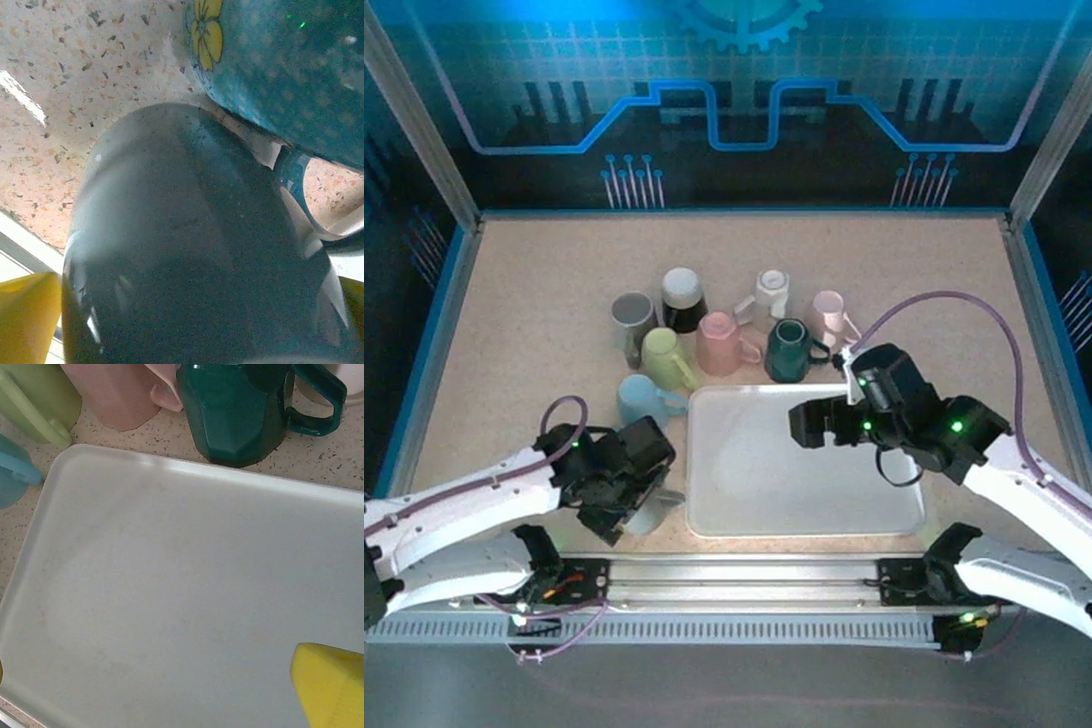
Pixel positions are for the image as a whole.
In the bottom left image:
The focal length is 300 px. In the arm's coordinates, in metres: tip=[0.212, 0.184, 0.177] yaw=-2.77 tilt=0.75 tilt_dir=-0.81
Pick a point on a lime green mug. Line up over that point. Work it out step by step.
Lime green mug: pixel (26, 398)
Spot straight below the gripper: (212, 633)
Error right in the image ≈ -0.143 m
Error up in the image ≈ 0.207 m
Image right, in the arm's axes = (cos(yaw), sin(yaw)) = (cos(-2.77), sin(-2.77)) = (-0.932, -0.363)
Image up, in the arm's axes = (-sin(yaw), cos(yaw)) = (0.363, -0.932)
Move = error right × image right + error up × image up = -0.143 × (-0.932, -0.363) + 0.207 × (0.363, -0.932) = (0.208, -0.141) m
Goal = tip + move = (0.212, 0.184) + (0.208, -0.141) = (0.420, 0.043) m
Length of the move = √(0.208² + (-0.141)²) = 0.251 m
Lined up before the move (within 0.02 m)? 0.251 ≥ 0.02, so no
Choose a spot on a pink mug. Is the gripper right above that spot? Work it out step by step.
Pink mug: pixel (117, 391)
Spot straight below the gripper: (212, 633)
Error right in the image ≈ -0.061 m
Error up in the image ≈ 0.205 m
Image right, in the arm's axes = (cos(yaw), sin(yaw)) = (cos(-2.77), sin(-2.77)) = (-0.932, -0.363)
Image up, in the arm's axes = (-sin(yaw), cos(yaw)) = (0.363, -0.932)
Move = error right × image right + error up × image up = -0.061 × (-0.932, -0.363) + 0.205 × (0.363, -0.932) = (0.131, -0.169) m
Goal = tip + move = (0.212, 0.184) + (0.131, -0.169) = (0.343, 0.015) m
Length of the move = √(0.131² + (-0.169)²) = 0.214 m
Lined up (within 0.02 m)? 0.214 ≥ 0.02, so no
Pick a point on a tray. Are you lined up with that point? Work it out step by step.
Tray: pixel (200, 561)
Spot straight below the gripper: (212, 633)
Error right in the image ≈ -0.006 m
Error up in the image ≈ 0.060 m
Image right, in the arm's axes = (cos(yaw), sin(yaw)) = (cos(-2.77), sin(-2.77)) = (-0.932, -0.363)
Image up, in the arm's axes = (-sin(yaw), cos(yaw)) = (0.363, -0.932)
Move = error right × image right + error up × image up = -0.006 × (-0.932, -0.363) + 0.060 × (0.363, -0.932) = (0.027, -0.054) m
Goal = tip + move = (0.212, 0.184) + (0.027, -0.054) = (0.239, 0.130) m
Length of the move = √(0.027² + (-0.054)²) = 0.060 m
Lined up (within 0.02 m)? 0.060 ≥ 0.02, so no
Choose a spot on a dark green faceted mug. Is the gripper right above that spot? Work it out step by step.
Dark green faceted mug: pixel (234, 409)
Spot straight below the gripper: (212, 633)
Error right in the image ≈ 0.034 m
Error up in the image ≈ 0.145 m
Image right, in the arm's axes = (cos(yaw), sin(yaw)) = (cos(-2.77), sin(-2.77)) = (-0.932, -0.363)
Image up, in the arm's axes = (-sin(yaw), cos(yaw)) = (0.363, -0.932)
Move = error right × image right + error up × image up = 0.034 × (-0.932, -0.363) + 0.145 × (0.363, -0.932) = (0.021, -0.147) m
Goal = tip + move = (0.212, 0.184) + (0.021, -0.147) = (0.233, 0.037) m
Length of the move = √(0.021² + (-0.147)²) = 0.148 m
Lined up (within 0.02 m)? 0.148 ≥ 0.02, so no
